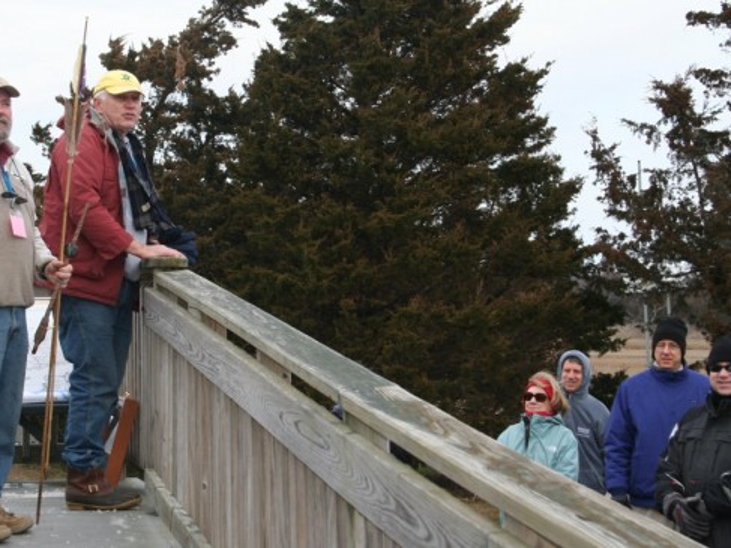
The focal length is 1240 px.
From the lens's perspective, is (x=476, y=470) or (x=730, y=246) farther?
(x=730, y=246)

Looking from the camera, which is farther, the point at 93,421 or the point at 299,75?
the point at 299,75

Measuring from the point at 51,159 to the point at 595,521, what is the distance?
12.5 feet

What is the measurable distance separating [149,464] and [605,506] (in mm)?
4030

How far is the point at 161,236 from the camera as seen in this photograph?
19.0 feet

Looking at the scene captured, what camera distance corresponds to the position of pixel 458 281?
3233 cm

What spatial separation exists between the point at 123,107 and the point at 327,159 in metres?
27.2

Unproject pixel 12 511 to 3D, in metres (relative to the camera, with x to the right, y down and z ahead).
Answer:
(-1.59, 1.07, 5.55)

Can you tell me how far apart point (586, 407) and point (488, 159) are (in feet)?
86.2

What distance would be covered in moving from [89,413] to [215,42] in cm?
3674

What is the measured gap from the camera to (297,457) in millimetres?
3472

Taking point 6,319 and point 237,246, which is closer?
point 6,319

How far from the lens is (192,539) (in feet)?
15.2

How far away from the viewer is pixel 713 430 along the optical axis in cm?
558

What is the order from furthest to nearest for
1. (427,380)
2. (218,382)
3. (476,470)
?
1. (427,380)
2. (218,382)
3. (476,470)

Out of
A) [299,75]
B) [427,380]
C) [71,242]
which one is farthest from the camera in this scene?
[299,75]

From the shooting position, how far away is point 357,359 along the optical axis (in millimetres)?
30751

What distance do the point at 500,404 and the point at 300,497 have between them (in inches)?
1100

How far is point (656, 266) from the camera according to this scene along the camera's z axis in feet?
105

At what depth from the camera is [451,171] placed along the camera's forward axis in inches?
1273

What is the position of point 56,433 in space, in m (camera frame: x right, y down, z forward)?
(-1.82, 0.94, 7.25)

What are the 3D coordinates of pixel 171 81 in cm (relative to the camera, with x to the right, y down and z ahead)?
(-609, -604, 3881)

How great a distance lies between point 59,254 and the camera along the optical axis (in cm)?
496
